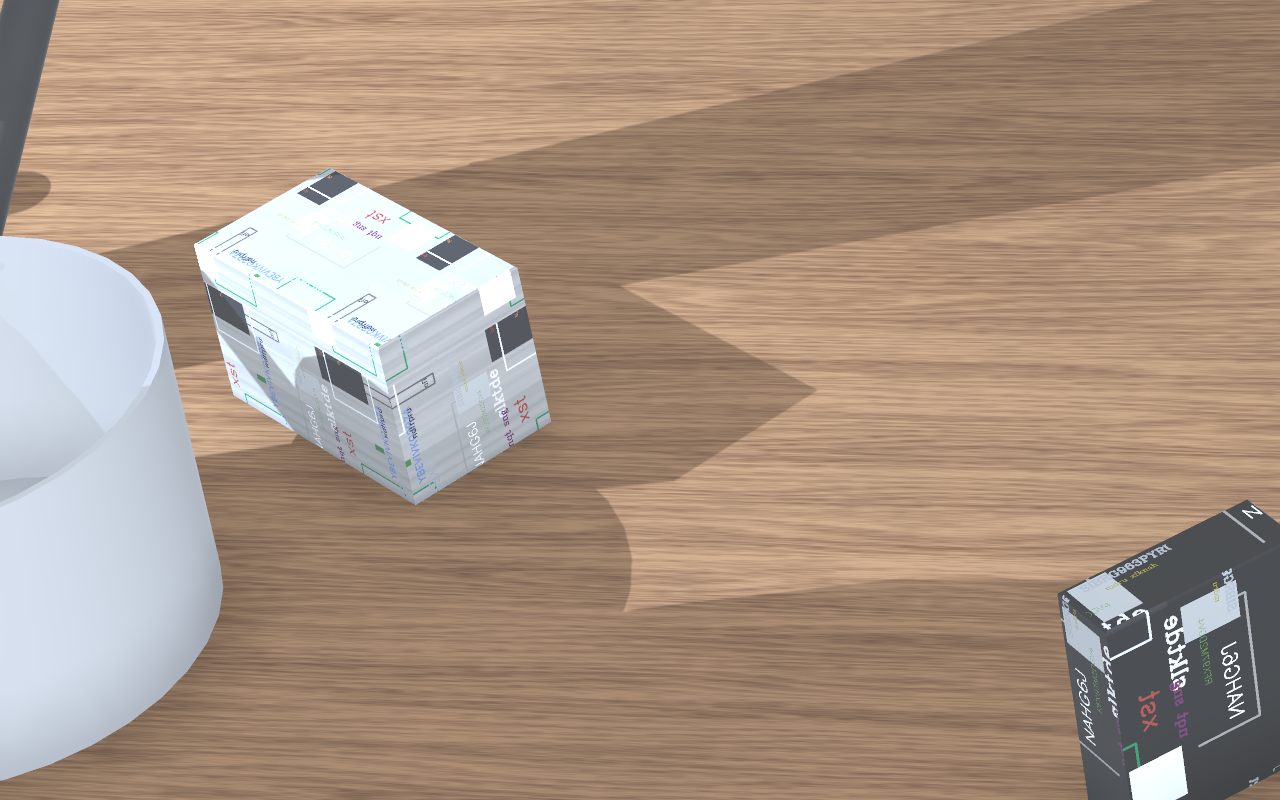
> Measured from the camera, is the surface at (1237, 722) farther than the surface at (1231, 23)?
no
> How far is the surface at (1237, 722) to the box at (374, 334), in m?
0.39m
> From where the camera sits, does the surface at (56, 67) lie nearer than the box at (374, 334)?
no
> Determine the distance from the surface at (112, 662) to the surface at (56, 67). Use m.
0.50m
> depth of the surface at (112, 662)
Use m.
1.77m
> distance camera the surface at (264, 305)
Use m.
1.89m
> How far are the surface at (1231, 23) and the surface at (264, 305) from each other, in m?
0.45m
